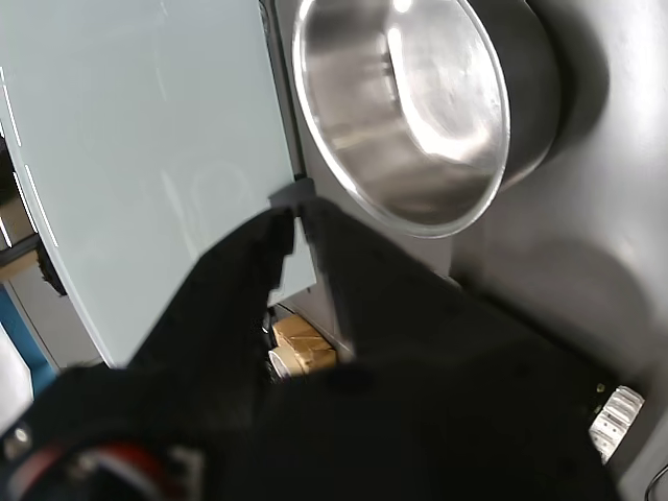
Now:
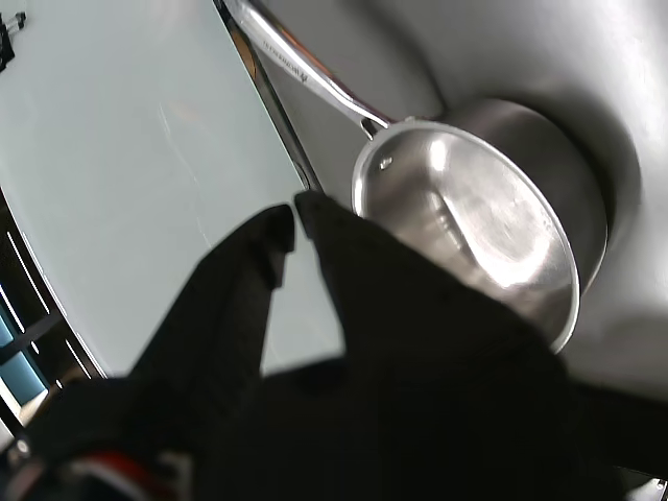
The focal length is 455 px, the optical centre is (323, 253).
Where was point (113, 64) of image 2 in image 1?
out of view
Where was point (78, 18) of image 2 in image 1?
out of view
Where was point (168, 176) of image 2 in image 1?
out of view
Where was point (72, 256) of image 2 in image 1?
[21, 42]
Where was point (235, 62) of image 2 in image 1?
out of view
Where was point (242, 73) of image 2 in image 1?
out of view
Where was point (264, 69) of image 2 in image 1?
out of view
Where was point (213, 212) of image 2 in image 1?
[167, 24]
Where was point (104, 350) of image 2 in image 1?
[23, 138]
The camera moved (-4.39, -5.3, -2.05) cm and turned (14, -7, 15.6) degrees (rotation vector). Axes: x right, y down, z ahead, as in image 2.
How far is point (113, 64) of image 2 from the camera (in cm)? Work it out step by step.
Same point in image 1: out of view, so can't triangulate
Estimated depth ~ 47.0 cm
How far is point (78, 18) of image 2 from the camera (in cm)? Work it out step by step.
Same point in image 1: out of view, so can't triangulate
Estimated depth ~ 43.4 cm
